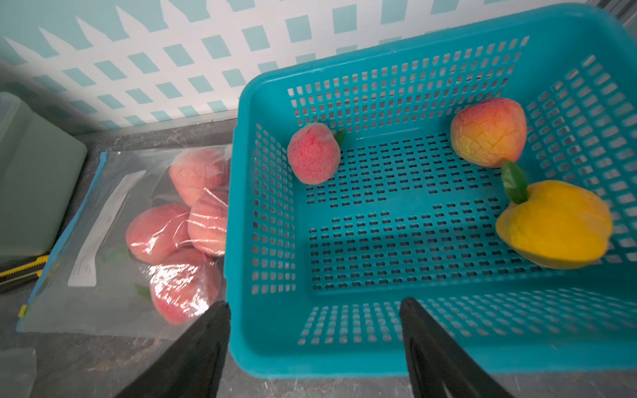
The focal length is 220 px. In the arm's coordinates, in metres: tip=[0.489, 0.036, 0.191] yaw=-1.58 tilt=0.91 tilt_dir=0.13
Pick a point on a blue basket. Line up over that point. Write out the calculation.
Blue basket: at (361, 241)
Spot straight below the gripper: (339, 312)
Gap right in the image ≈ 0.026 m
Gap up in the image ≈ 0.071 m
Image right, in the arm's axes = (cos(yaw), sin(yaw)) = (cos(-1.58), sin(-1.58)) = (-0.009, -1.000)
Image up, in the arm's axes = (-sin(yaw), cos(yaw)) = (1.000, -0.009)
Move = gap right × image right + gap up × image up = 0.026 × (-0.009, -1.000) + 0.071 × (1.000, -0.009) = (0.071, -0.027) m
New position = tip + move = (0.489, 0.036) + (0.071, -0.027) = (0.560, 0.009) m
Length of the move = √(0.071² + (-0.027)²) = 0.076 m
Lined up before the move (within 0.02 m)? 0.076 ≥ 0.02, so no
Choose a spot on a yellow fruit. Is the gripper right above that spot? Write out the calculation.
Yellow fruit: at (556, 228)
Spot straight below the gripper: (339, 312)
Gap right in the image ≈ 0.187 m
Gap up in the image ≈ 0.061 m
Image right, in the arm's axes = (cos(yaw), sin(yaw)) = (cos(-1.58), sin(-1.58)) = (-0.009, -1.000)
Image up, in the arm's axes = (-sin(yaw), cos(yaw)) = (1.000, -0.009)
Move = gap right × image right + gap up × image up = 0.187 × (-0.009, -1.000) + 0.061 × (1.000, -0.009) = (0.059, -0.188) m
New position = tip + move = (0.489, 0.036) + (0.059, -0.188) = (0.548, -0.152) m
Length of the move = √(0.059² + (-0.188)²) = 0.197 m
Lined up (within 0.02 m)? 0.197 ≥ 0.02, so no
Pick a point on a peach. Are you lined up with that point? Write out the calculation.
Peach: at (489, 126)
Spot straight below the gripper: (339, 312)
Gap right in the image ≈ 0.162 m
Gap up in the image ≈ 0.159 m
Image right, in the arm's axes = (cos(yaw), sin(yaw)) = (cos(-1.58), sin(-1.58)) = (-0.009, -1.000)
Image up, in the arm's axes = (-sin(yaw), cos(yaw)) = (1.000, -0.009)
Move = gap right × image right + gap up × image up = 0.162 × (-0.009, -1.000) + 0.159 × (1.000, -0.009) = (0.158, -0.163) m
New position = tip + move = (0.489, 0.036) + (0.158, -0.163) = (0.647, -0.127) m
Length of the move = √(0.158² + (-0.163)²) = 0.227 m
Lined up (within 0.02 m)? 0.227 ≥ 0.02, so no
